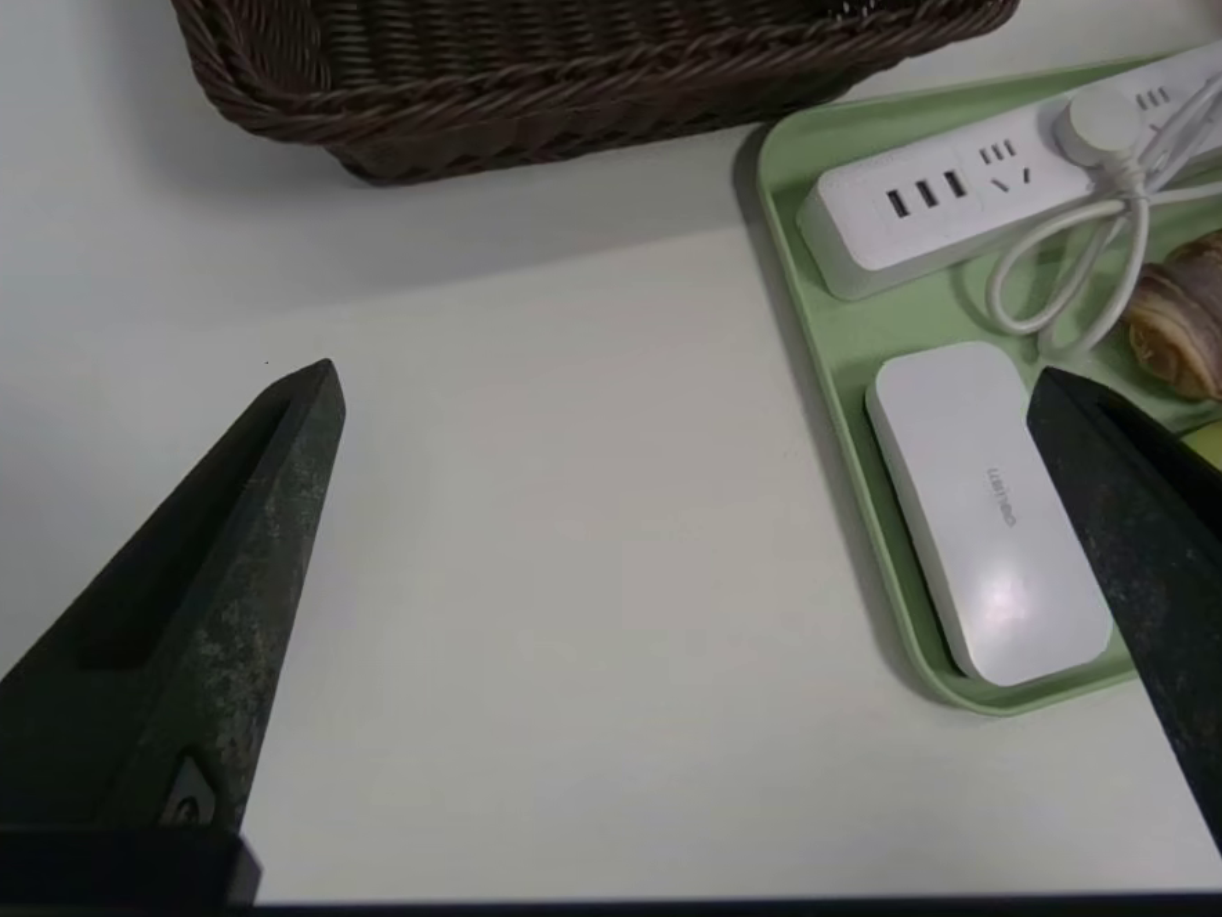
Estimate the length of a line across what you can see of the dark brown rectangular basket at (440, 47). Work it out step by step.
Physical size ≈ 24.7 cm
Opposite edges: (190, 51), (925, 51)
Size in pixels = 925 − 190 = 735 px
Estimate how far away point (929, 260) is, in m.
0.37
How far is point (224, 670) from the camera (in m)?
0.08
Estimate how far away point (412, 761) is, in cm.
32.0
